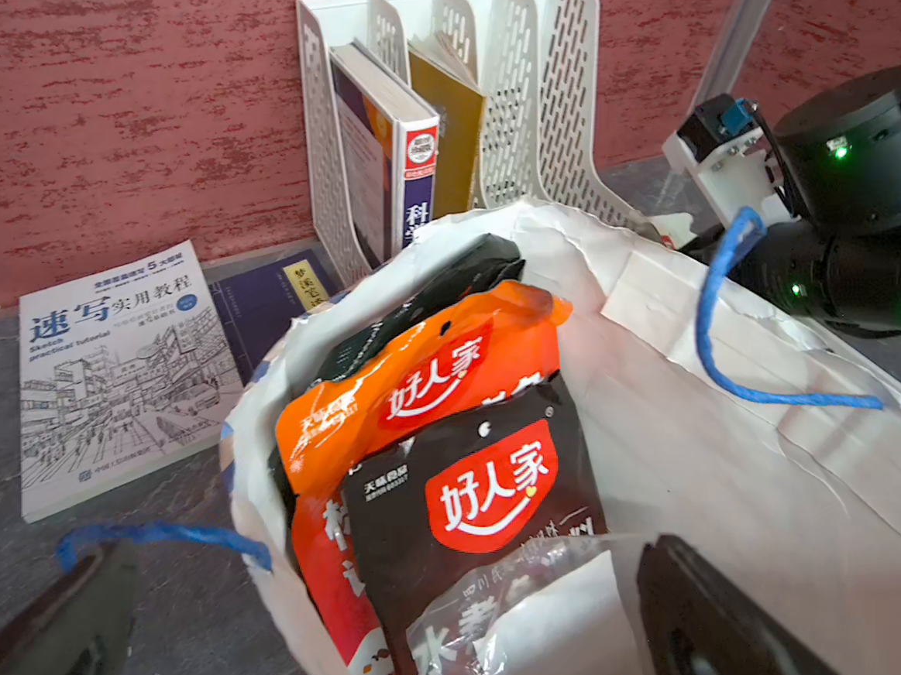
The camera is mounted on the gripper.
Prompt: Along the direction of approach, how far does the orange packet seen at column 483, row 351 lie ahead of the tips?
Response: ~18 cm

Prompt: How far should you strafe to line up with the black packet seen at column 437, row 525?
Response: Right by 3 cm

Prompt: Does the orange packet seen at column 483, row 351 lie left or right of the jaws?
Response: Right

Prompt: how much further forward from the gripper tips to the black packet seen at column 437, row 525
Response: ~13 cm

